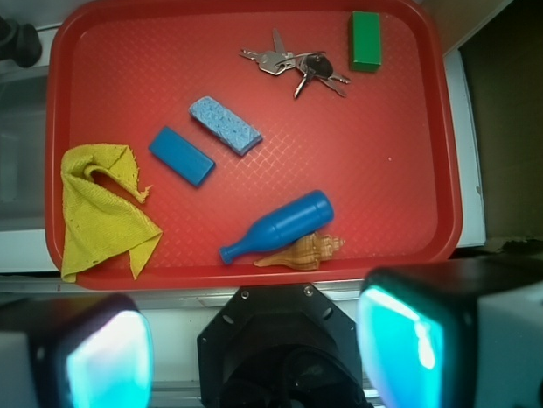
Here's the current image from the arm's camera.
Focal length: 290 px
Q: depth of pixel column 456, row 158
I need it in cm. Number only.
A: 29.3
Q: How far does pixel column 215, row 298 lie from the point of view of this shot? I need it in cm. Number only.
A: 28.0
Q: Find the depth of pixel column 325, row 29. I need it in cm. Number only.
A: 30.6
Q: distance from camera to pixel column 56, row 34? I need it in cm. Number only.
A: 27.6
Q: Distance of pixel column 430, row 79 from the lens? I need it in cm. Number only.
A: 30.4
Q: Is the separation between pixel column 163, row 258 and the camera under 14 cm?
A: No
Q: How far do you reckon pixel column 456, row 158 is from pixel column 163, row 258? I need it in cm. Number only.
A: 31.3
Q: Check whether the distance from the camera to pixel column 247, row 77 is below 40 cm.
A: Yes
